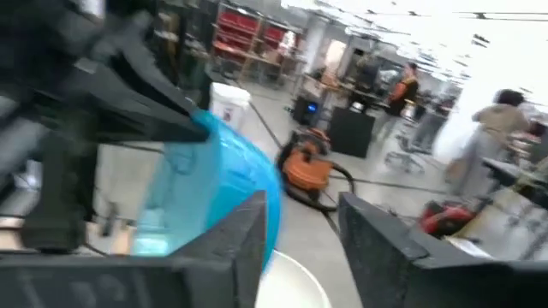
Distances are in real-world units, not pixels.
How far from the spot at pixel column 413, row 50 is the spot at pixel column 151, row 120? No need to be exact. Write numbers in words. five hundred thirty-five centimetres
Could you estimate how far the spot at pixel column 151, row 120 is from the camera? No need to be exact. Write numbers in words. seventeen centimetres
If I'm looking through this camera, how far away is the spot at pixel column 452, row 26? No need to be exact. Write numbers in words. four hundred thirty-seven centimetres
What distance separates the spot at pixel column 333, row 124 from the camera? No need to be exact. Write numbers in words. four hundred thirteen centimetres
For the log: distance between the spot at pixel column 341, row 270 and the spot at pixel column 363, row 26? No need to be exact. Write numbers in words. four hundred nineteen centimetres
